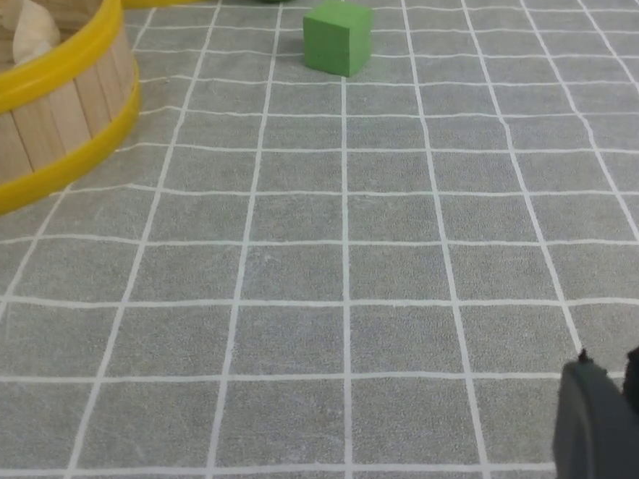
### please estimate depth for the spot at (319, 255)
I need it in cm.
30.8 centimeters

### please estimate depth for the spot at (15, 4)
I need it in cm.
40.0 centimeters

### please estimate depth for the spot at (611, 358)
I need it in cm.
25.9 centimeters

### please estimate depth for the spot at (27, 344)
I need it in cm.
27.1 centimeters

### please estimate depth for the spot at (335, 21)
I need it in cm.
41.4 centimeters

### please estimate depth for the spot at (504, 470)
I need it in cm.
22.5 centimeters

